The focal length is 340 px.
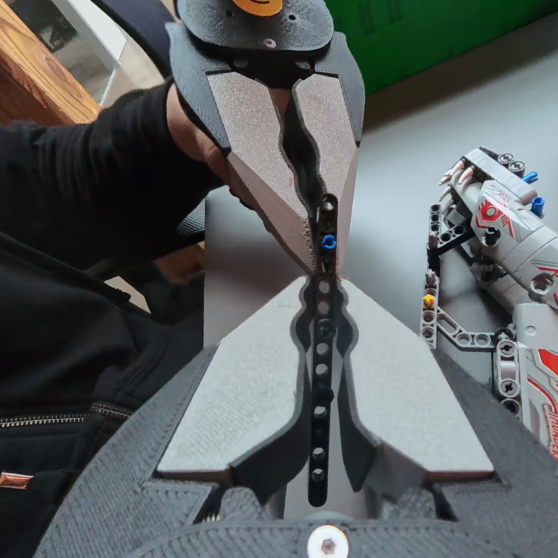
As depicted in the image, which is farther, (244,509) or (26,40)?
(26,40)

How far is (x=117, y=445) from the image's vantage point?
0.07m

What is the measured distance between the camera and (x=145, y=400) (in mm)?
251

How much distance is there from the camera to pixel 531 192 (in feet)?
0.49

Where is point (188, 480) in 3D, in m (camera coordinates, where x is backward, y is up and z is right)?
(-0.062, -0.038, -0.016)

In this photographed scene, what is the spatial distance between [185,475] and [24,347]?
0.28m

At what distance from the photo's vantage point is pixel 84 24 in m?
3.93

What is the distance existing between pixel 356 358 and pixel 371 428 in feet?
0.07

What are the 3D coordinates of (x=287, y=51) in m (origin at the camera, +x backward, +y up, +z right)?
(-0.175, 0.105, 0.007)

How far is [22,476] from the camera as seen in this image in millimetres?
226

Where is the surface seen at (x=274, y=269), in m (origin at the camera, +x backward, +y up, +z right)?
(-0.286, 0.005, -0.001)

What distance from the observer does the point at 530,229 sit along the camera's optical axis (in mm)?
139

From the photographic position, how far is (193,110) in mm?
160

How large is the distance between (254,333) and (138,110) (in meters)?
0.25

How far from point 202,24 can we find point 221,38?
0.01 m

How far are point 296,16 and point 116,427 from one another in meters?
0.26

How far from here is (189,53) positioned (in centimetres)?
17.1

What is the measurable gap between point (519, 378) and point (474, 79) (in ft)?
0.96

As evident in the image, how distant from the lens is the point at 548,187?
0.21 m
